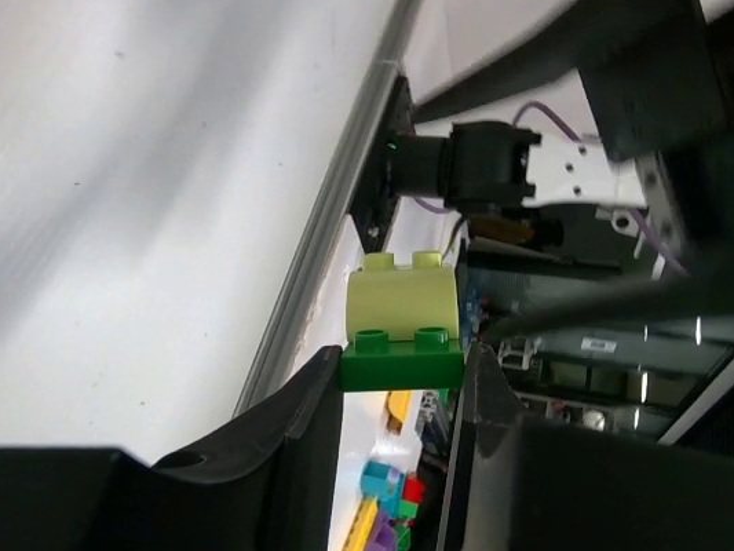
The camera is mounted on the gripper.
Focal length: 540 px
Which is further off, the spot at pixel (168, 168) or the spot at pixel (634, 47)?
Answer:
The spot at pixel (168, 168).
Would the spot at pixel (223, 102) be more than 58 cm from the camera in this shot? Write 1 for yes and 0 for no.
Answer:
0
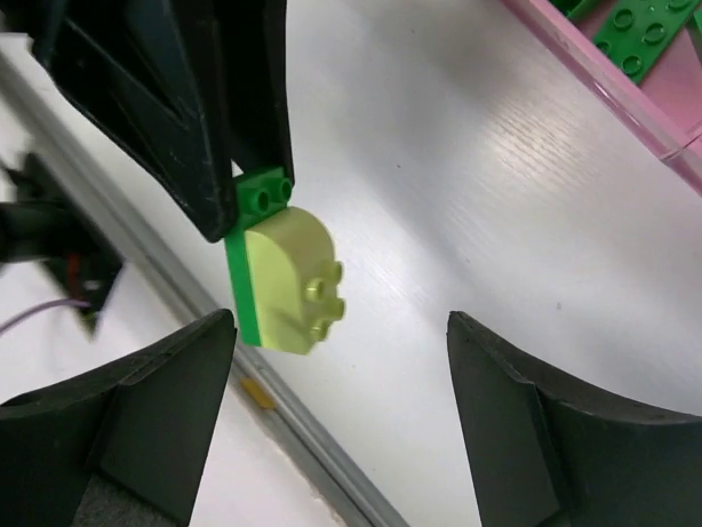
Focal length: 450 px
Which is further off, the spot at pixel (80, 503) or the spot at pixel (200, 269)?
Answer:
The spot at pixel (200, 269).
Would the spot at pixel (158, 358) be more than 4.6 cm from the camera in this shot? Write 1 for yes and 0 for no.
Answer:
1
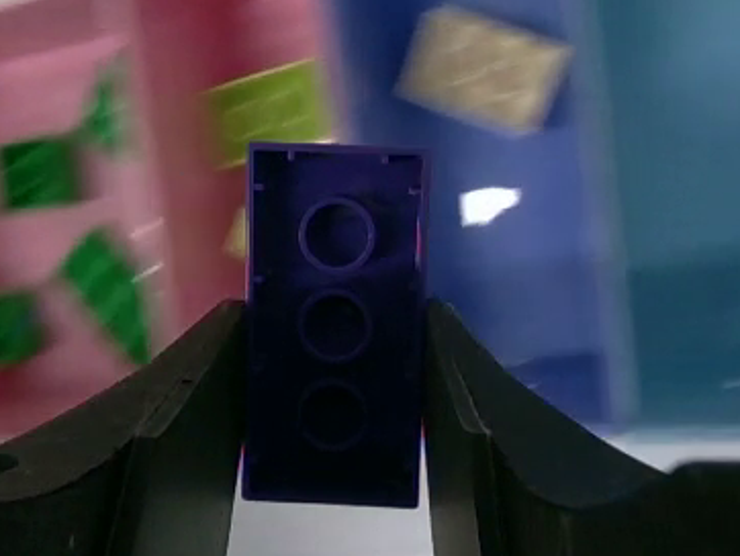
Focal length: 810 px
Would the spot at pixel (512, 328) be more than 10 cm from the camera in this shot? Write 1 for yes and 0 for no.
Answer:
1
